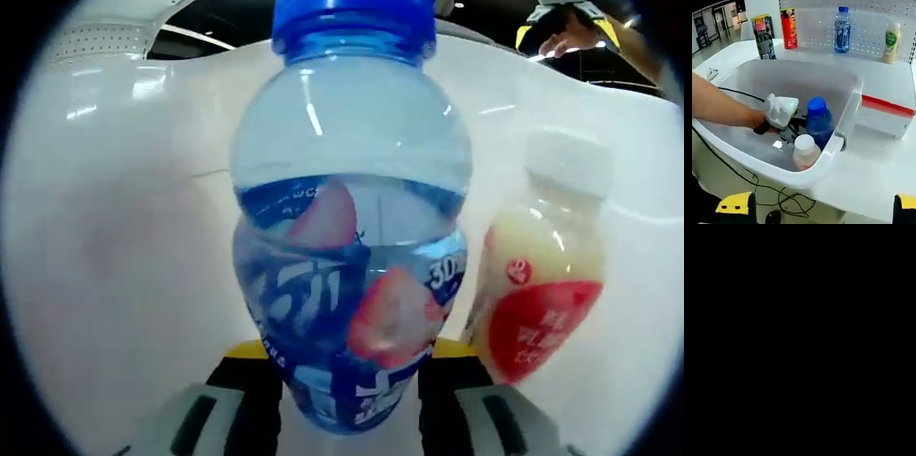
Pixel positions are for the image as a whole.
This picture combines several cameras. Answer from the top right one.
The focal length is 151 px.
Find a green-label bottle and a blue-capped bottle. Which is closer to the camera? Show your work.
Green-label bottle: at (892, 38), depth ≈ 45.5 cm
Blue-capped bottle: at (817, 120), depth ≈ 32.2 cm
Depths: 32.2 < 45.5
Closer: blue-capped bottle
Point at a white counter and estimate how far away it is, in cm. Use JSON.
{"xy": [890, 166], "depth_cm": 42.8}
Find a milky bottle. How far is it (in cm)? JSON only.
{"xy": [805, 152], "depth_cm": 28.0}
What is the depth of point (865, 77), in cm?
46.3
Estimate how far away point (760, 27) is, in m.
0.43
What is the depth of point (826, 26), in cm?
61.6
